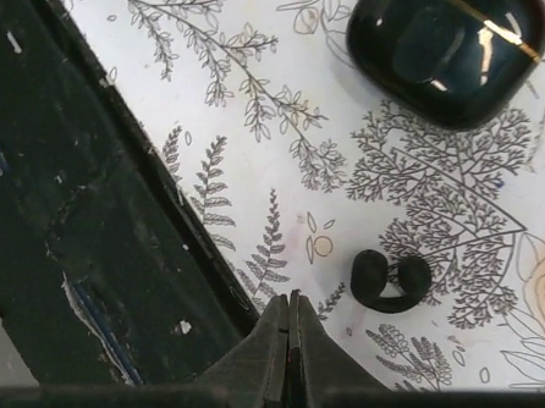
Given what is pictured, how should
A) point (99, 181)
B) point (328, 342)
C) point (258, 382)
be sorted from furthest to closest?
point (99, 181)
point (328, 342)
point (258, 382)

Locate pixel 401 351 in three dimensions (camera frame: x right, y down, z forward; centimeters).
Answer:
(4.7, 5.3, 16.8)

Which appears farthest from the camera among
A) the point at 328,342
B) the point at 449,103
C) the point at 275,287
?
the point at 275,287

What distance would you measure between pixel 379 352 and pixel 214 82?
118 mm

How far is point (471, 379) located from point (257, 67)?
5.28 inches

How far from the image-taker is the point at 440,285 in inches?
6.31

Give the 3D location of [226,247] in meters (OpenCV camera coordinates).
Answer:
(-0.018, 0.017, 0.191)

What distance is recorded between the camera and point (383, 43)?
0.14 m

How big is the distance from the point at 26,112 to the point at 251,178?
119mm

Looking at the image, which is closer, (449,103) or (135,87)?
(449,103)

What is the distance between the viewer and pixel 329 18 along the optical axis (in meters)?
0.17

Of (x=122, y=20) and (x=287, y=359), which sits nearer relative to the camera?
(x=287, y=359)

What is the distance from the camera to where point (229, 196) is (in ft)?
0.62

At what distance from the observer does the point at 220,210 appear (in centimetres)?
19.0

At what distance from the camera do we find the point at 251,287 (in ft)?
0.62

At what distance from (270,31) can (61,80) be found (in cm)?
10.3

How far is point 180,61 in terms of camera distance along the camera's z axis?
0.19m

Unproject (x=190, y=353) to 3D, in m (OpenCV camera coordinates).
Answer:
(-0.036, 0.066, 0.208)

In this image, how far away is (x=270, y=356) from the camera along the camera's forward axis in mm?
93

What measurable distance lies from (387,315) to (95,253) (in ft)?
0.44

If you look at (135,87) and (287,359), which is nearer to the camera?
(287,359)

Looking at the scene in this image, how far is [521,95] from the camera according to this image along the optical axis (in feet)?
0.48

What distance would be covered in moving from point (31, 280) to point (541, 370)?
8.85 inches
